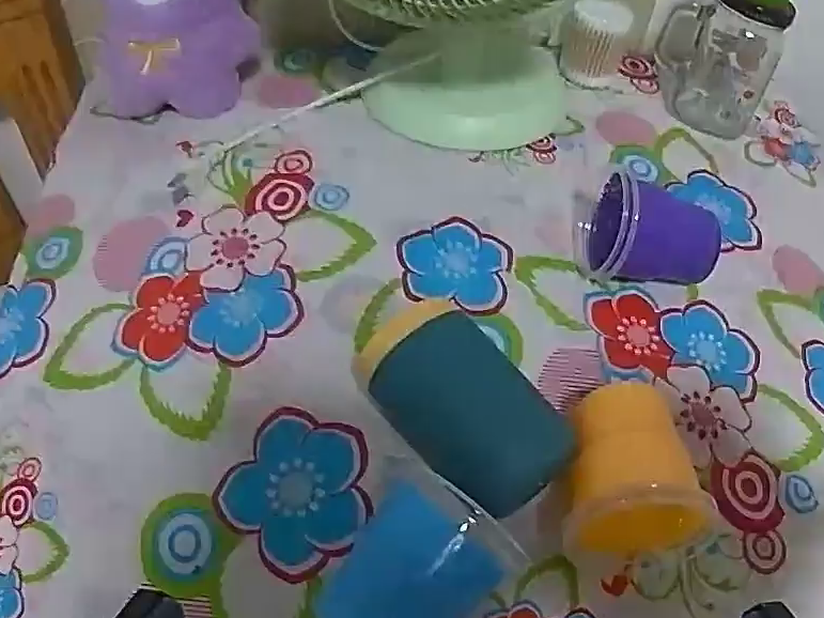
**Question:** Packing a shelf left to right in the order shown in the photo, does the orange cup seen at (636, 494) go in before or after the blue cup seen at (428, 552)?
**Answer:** After

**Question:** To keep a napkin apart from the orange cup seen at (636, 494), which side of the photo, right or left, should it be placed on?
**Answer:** Left

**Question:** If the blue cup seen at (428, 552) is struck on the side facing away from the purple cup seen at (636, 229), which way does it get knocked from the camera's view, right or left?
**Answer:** Right

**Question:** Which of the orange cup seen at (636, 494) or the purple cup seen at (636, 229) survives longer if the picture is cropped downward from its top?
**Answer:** The orange cup

